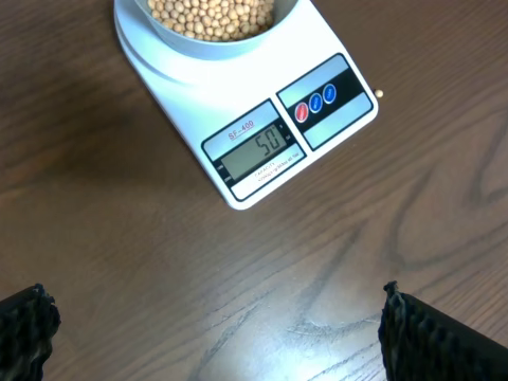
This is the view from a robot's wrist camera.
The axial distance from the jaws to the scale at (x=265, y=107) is 20.1cm.
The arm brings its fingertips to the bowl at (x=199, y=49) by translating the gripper 1.4cm left, 5.7cm up and 16.5cm forward.
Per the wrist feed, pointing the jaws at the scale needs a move up.
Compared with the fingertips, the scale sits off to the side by 3.4cm right.
